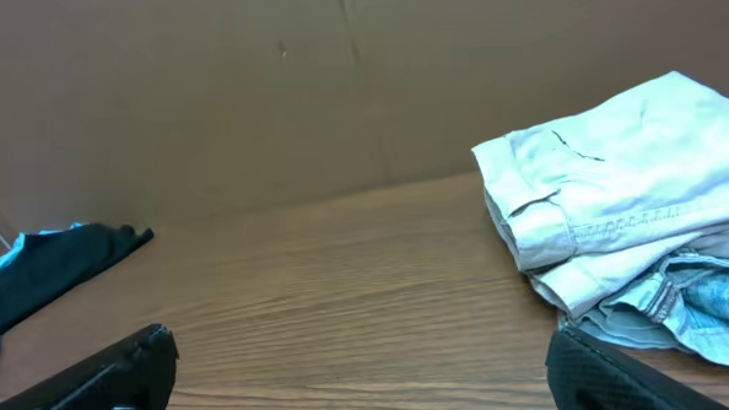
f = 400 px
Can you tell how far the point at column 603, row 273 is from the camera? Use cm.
29.0
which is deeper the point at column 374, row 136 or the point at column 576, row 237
point at column 374, row 136
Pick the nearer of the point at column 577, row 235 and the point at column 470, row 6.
point at column 577, row 235
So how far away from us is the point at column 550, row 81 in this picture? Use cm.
54.0
